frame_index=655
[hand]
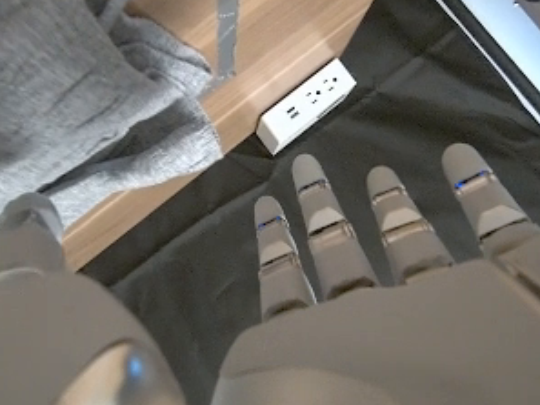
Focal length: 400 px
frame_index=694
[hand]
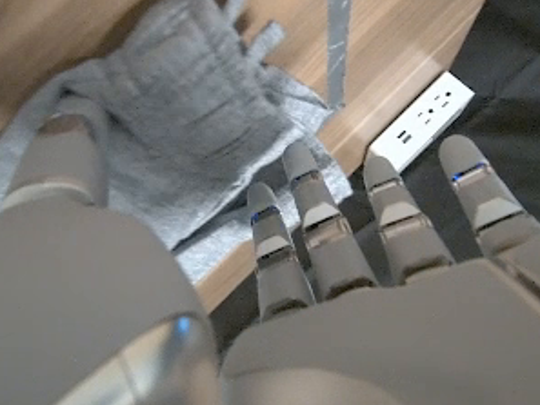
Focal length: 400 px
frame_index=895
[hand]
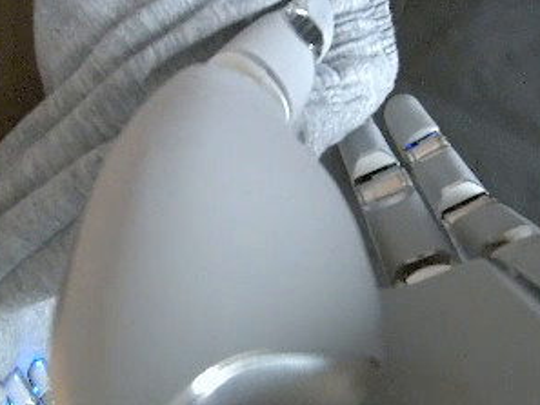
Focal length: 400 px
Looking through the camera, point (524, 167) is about 45.9 cm away.
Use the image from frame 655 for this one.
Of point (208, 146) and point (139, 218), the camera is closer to point (208, 146).
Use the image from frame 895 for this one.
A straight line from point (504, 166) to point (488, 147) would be 2.6 cm long.
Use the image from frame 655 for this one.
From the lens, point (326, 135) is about 62.9 cm away.
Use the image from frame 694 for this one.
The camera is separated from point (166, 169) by 14.6 cm.
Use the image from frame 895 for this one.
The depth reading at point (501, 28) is 42.1 cm.
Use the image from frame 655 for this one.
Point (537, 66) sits 128.8 cm from the camera.
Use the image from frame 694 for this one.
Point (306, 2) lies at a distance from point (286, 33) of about 1.6 cm.
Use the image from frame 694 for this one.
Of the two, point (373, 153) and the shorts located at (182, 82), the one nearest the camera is the shorts located at (182, 82).
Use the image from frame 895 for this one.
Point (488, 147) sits 46.1 cm from the camera.
